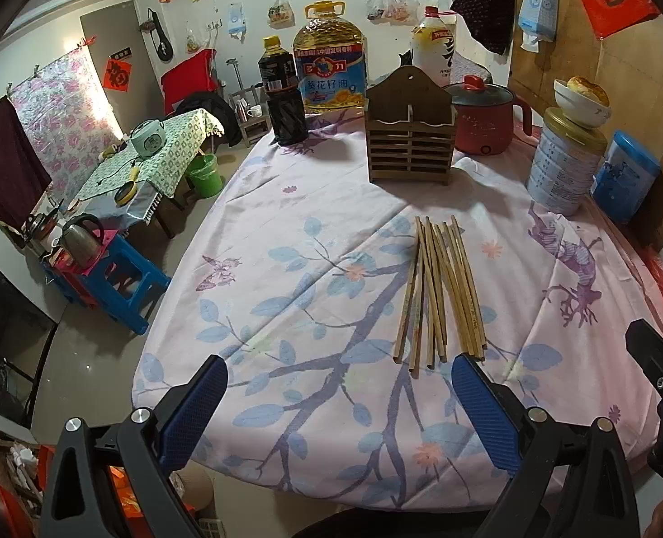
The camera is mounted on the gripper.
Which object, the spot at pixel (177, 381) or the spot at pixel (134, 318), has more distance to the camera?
the spot at pixel (134, 318)

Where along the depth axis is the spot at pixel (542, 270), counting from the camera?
~32.1 cm

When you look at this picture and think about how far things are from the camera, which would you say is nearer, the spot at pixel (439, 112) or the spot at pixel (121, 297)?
the spot at pixel (439, 112)

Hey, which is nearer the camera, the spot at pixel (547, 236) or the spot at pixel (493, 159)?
the spot at pixel (547, 236)

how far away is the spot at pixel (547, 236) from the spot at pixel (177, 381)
~58.4 cm

